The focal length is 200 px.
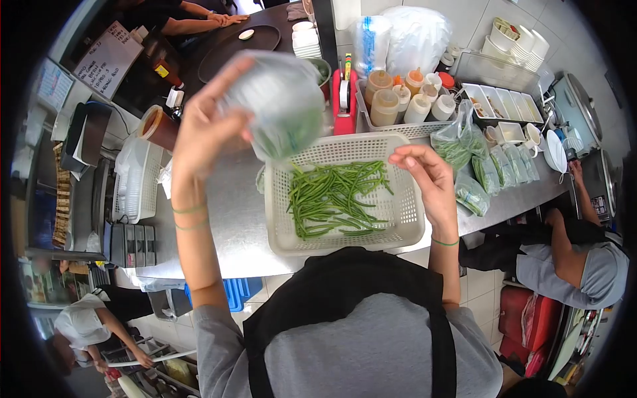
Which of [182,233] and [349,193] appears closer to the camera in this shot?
[182,233]

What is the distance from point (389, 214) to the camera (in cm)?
51.8

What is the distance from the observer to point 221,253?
0.563 meters

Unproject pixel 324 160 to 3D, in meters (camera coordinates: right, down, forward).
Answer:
(-0.001, -0.113, 0.546)

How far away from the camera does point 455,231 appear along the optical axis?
0.822 ft

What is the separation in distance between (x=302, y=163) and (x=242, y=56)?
38.4 cm

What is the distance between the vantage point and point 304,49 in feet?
1.623

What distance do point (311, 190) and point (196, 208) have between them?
0.339 m

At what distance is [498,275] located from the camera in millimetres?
1233

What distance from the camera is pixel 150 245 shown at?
23.02 inches

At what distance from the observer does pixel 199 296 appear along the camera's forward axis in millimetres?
260

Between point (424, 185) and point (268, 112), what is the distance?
0.217 meters

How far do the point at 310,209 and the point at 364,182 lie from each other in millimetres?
161

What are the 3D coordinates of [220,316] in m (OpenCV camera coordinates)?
(-0.156, 0.168, 0.240)

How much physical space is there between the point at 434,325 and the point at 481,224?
1.608ft

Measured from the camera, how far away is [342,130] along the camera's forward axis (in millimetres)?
520

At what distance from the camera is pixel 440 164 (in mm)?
234

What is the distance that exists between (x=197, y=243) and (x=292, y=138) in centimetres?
19.7

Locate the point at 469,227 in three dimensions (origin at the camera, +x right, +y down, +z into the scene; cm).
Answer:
(43.2, 7.4, 49.4)
